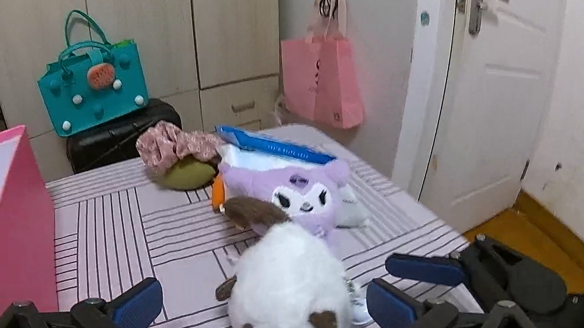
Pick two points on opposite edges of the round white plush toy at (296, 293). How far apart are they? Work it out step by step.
True size ≈ 7.0 cm
Edge pixels: (228, 304), (348, 286)
Size in the image = √((348 − 228)² + (304 − 286)²) = 121 px
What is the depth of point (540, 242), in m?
1.14
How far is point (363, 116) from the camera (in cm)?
91.7
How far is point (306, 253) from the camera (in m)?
0.18
